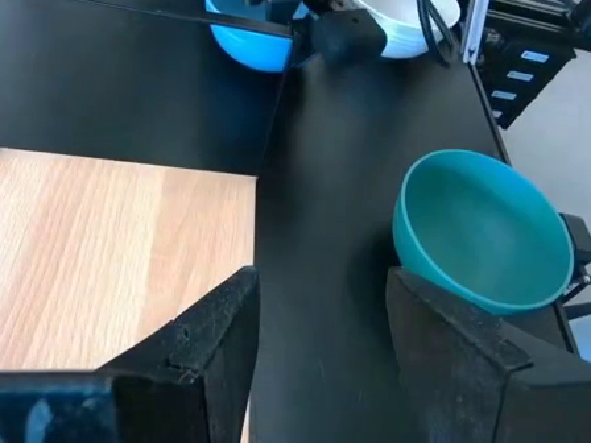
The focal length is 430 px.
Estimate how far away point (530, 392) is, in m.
0.05
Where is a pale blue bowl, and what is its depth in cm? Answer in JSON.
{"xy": [260, 49], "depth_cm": 42.1}
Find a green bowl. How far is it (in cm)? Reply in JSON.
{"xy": [480, 230], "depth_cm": 40.2}
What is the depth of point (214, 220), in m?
0.32
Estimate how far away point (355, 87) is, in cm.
50.7
